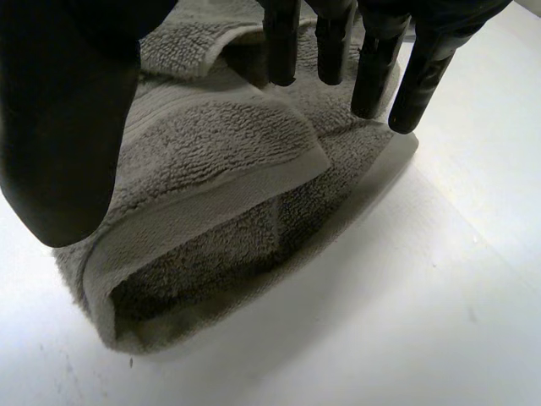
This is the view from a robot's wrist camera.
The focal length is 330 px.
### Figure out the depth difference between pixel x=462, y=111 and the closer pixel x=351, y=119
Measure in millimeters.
70 millimeters

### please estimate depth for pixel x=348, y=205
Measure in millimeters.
208 millimeters

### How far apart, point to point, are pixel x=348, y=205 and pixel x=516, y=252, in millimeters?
122 millimeters

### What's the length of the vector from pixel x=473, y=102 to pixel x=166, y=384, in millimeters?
355 millimeters

